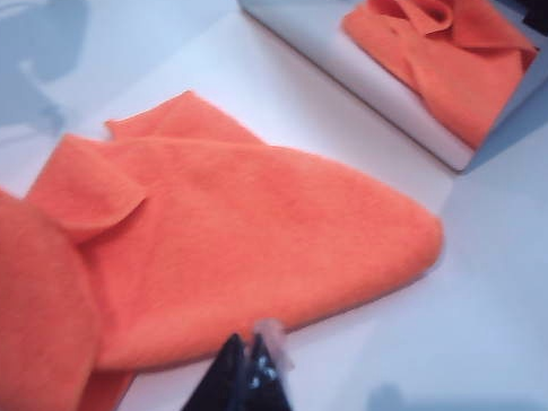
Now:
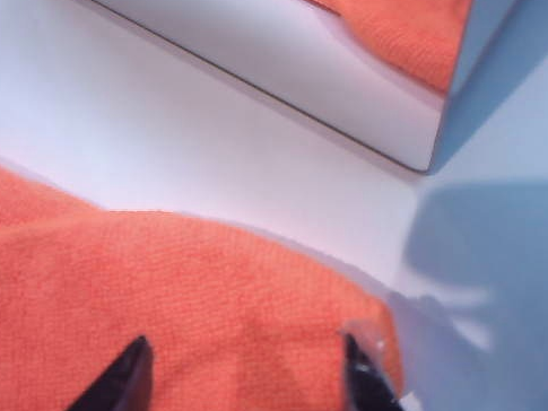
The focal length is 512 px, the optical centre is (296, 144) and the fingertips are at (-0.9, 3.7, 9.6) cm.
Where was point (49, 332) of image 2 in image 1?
[249, 201]
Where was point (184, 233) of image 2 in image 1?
[334, 168]
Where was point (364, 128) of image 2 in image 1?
[433, 143]
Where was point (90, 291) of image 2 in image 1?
[278, 186]
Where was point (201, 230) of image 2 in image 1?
[343, 169]
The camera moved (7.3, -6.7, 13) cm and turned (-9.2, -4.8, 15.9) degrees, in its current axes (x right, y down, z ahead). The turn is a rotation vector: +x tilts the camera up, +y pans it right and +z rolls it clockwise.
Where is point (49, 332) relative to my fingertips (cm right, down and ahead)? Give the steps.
Match in image 1: (249, 201)
Lens distortion: small
Corrected for the turn = (249, 201) rotated by (9.2, 4.8, -15.9) degrees = (298, 124)
Disparity in x = 298 − 49 = 249 px
Pixels from centre = 298 − 296 = 2 px
Depth = (focal length × move right − pixels from centre × move ahead) / disparity = (512 × 7.3 − 2 × 13) / 249 = (3737.6 − 26) / 249 = 3711.6 / 249 = 14.9 cm
Right of the camera = (x − centre x) × depth / focal length = (49 − 296) × 14.9 / 512 = -7.2 cm
Down from the camera = (y − centre y) × depth / focal length = (332 − 144) × 14.9 / 512 = 5.5 cm
Offset = (right, down, depth) − fingertips = (-7.2, 5.5, 14.9) − (-0.9, 3.7, 9.6) = (-6.3, 1.8, 5.3) cm
If I closed now, would that point be between the fingertips? no
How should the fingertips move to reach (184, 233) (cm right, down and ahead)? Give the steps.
Match in image 1: (334, 168)
Lens distortion: small
Corrected for the turn = (334, 168) rotated by (9.2, 4.8, -15.9) degrees = (371, 69)
Disparity in x = 371 − 184 = 187 px
Pixels from centre = 371 − 296 = 75 px
Depth = (focal length × move right − pixels from centre × move ahead) / disparity = (512 × 7.3 − 75 × 13) / 187 = (3737.6 − 975) / 187 = 2762.6 / 187 = 14.8 cm
Right of the camera = (x − centre x) × depth / focal length = (184 − 296) × 14.8 / 512 = -3.2 cm
Down from the camera = (y − centre y) × depth / focal length = (233 − 144) × 14.8 / 512 = 2.6 cm
Offset = (right, down, depth) − fingertips = (-3.2, 2.6, 14.8) − (-0.9, 3.7, 9.6) = (-2.3, -1.1, 5.2) cm
If I closed now, would that point be between the fingertips? no
